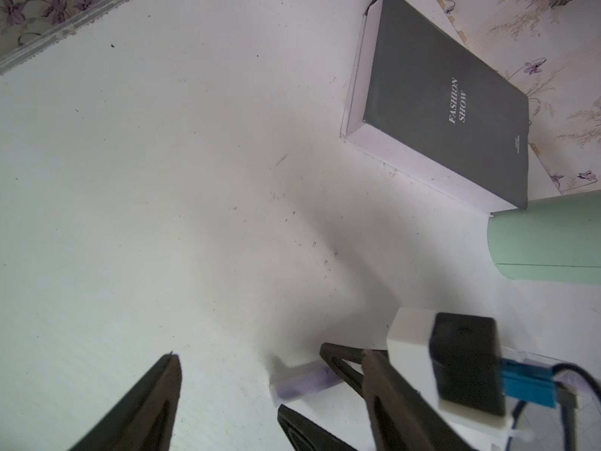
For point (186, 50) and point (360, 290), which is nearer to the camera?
point (186, 50)

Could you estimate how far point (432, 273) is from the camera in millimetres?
338

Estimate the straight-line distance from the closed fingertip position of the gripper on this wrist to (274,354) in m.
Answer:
0.154

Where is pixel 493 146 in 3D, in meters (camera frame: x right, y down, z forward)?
(0.245, -0.095, 0.352)

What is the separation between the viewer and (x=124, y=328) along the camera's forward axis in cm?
18.2

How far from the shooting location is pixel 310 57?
287mm

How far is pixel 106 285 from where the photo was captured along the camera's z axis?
0.589 ft

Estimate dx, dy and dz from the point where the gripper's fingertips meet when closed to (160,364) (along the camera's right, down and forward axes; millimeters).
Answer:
(-37, -5, -14)

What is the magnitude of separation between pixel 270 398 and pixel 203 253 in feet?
0.451

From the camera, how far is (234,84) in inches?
9.59

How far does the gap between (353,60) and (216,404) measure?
1.222 feet

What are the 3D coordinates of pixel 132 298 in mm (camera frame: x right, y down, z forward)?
(-134, 54, 187)

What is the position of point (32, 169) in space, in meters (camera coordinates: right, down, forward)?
(-0.199, -0.039, 0.165)

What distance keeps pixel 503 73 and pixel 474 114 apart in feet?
0.685

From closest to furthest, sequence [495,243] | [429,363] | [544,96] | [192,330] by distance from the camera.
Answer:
[429,363] → [192,330] → [495,243] → [544,96]

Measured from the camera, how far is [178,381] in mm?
90

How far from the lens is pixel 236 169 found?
23.6 cm

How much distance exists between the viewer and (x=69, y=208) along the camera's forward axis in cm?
17.3

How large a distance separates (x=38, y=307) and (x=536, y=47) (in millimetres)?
681

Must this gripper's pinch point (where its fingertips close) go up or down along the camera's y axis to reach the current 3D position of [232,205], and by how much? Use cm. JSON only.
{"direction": "up", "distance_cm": 6.7}

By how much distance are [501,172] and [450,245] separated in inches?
4.15

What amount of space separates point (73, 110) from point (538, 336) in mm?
636

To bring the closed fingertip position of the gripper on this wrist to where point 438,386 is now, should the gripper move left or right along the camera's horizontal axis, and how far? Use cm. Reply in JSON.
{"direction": "right", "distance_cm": 8.1}

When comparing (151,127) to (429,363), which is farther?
(151,127)

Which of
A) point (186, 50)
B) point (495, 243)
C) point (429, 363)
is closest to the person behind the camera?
point (429, 363)

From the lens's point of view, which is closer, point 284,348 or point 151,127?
point 151,127

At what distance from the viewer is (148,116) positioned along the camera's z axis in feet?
0.673
